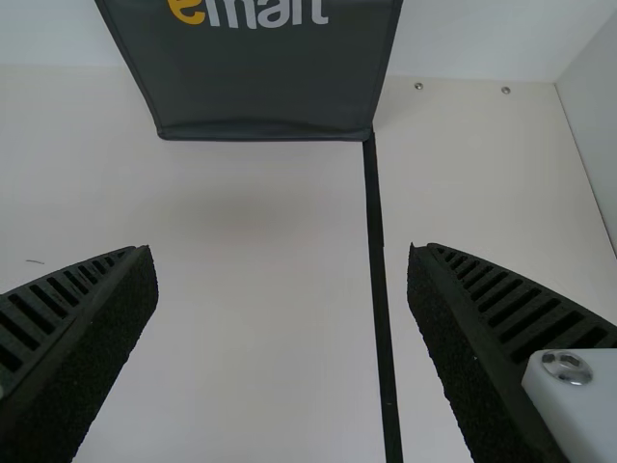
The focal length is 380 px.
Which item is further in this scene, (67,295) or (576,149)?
(576,149)

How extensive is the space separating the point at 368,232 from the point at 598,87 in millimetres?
386

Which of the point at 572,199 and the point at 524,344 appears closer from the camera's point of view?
the point at 524,344

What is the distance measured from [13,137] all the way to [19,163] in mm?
48

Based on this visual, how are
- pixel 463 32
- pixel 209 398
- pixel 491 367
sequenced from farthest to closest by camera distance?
pixel 463 32 > pixel 209 398 > pixel 491 367

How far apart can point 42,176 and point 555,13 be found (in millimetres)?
716

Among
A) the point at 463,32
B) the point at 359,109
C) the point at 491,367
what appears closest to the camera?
the point at 491,367

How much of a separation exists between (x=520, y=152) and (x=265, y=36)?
0.396 meters

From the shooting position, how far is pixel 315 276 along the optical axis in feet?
1.478

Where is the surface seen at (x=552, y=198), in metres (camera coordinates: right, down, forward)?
(0.333, -0.045, 0.513)

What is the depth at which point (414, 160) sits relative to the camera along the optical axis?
529mm

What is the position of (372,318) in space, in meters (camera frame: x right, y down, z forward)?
(0.072, 0.100, 0.432)

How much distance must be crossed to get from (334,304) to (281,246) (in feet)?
0.309

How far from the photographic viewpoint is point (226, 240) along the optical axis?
18.29 inches

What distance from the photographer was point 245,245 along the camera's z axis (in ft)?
1.519

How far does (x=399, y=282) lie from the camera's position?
452 mm

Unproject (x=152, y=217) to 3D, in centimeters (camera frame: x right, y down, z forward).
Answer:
(-19.6, -1.7, 47.3)

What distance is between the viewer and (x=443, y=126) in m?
0.557

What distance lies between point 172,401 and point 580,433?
405 mm

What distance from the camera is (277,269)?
45.2 centimetres

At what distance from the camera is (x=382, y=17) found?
366 millimetres

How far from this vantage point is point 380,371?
0.408 m

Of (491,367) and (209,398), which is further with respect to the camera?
(209,398)
